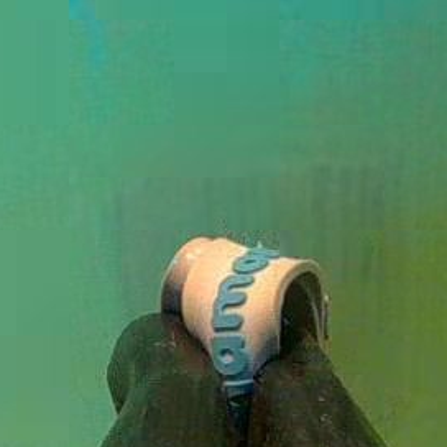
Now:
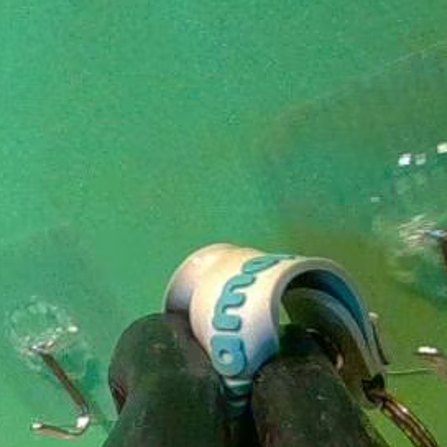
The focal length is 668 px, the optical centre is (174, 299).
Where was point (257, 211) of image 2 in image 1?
[98, 252]
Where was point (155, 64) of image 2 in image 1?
[48, 103]
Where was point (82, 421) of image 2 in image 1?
out of view
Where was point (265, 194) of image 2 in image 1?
[109, 240]
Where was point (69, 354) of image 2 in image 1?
out of view
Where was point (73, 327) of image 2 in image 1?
out of view
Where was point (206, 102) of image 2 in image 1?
[82, 148]
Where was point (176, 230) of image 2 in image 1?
[21, 251]
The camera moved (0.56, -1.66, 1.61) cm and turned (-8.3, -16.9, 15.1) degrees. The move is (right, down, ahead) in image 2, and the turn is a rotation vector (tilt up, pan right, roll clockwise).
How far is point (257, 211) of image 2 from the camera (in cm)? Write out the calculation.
Match in image 1: (98, 252)
Lens distortion: small
With the camera's turn undone = (98, 252) rotated by (8.3, 16.9, -15.1) degrees = (272, 149)
Shift in y = 149 - 211 = -62 px
Pixels from centre = 149 - 299 = -150 px
Depth = (focal length * move down - pixels from centre * move ahead) / shift = (668 * (-1.66) - (-150) * 1.61) / (-62) = (-1108.88 - (-241.5)) / (-62) = -867.38 / (-62) = 14.0 cm
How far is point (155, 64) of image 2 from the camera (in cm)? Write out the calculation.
Match in image 1: (48, 103)
Lens distortion: small
With the camera's turn undone = (48, 103) rotated by (8.3, 16.9, -15.1) degrees = (182, 14)
Shift in y = 14 - 64 = -50 px
Pixels from centre = 14 - 299 = -285 px
Depth = (focal length * move down - pixels from centre * move ahead) / shift = (668 * (-1.66) - (-285) * 1.61) / (-50) = (-1108.88 - (-458.85)) / (-50) = -650.03 / (-50) = 13.0 cm
